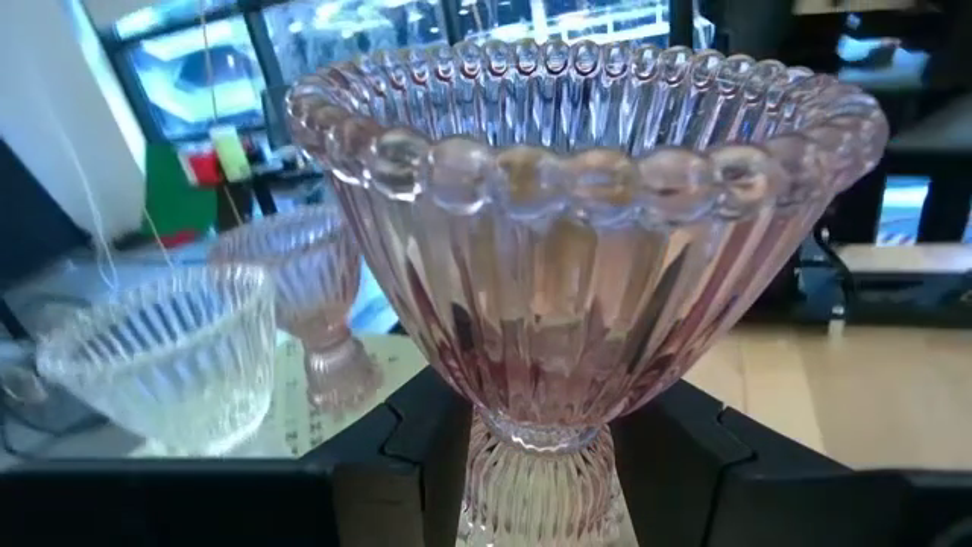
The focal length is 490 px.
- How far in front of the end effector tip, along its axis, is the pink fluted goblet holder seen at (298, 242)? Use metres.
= 0.107
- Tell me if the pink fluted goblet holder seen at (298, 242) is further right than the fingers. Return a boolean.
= false
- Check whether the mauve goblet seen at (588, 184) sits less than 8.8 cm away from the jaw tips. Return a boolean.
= true
